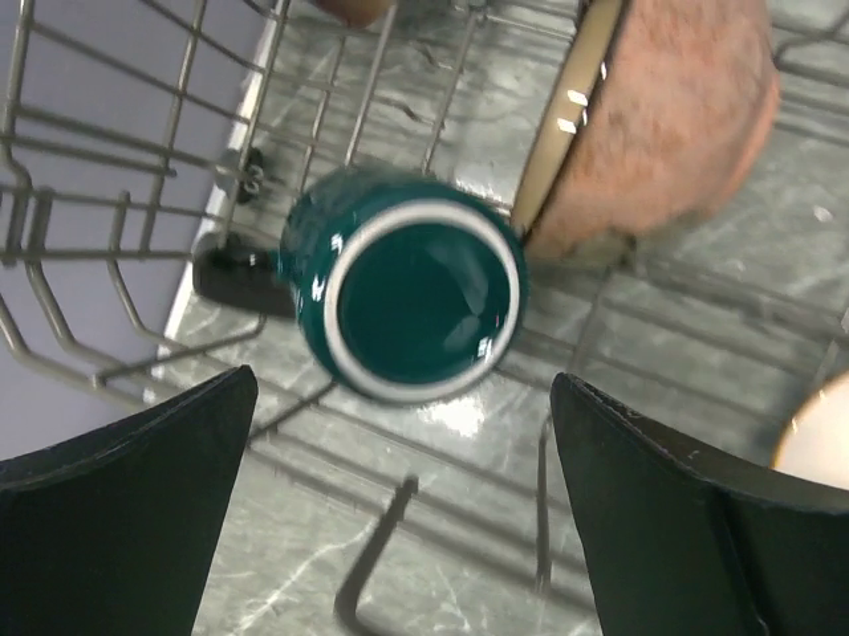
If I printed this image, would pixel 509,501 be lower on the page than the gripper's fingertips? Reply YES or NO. YES.
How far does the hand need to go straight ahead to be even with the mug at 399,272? About 4.4 centimeters along the axis.
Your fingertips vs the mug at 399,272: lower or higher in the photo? The fingertips are lower in the photo.
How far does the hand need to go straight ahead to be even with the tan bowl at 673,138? About 5.8 centimeters along the axis.
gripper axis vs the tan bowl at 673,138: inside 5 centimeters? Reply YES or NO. NO
